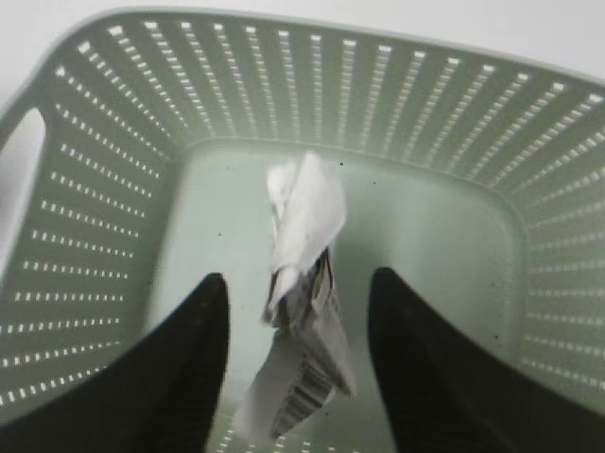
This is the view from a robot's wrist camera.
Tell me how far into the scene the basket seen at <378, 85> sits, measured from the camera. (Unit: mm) Somewhere near 165 millimetres.
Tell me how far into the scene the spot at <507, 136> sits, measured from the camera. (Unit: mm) Somewhere near 174 millimetres.
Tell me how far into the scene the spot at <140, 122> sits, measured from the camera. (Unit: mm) Somewhere near 190 millimetres.
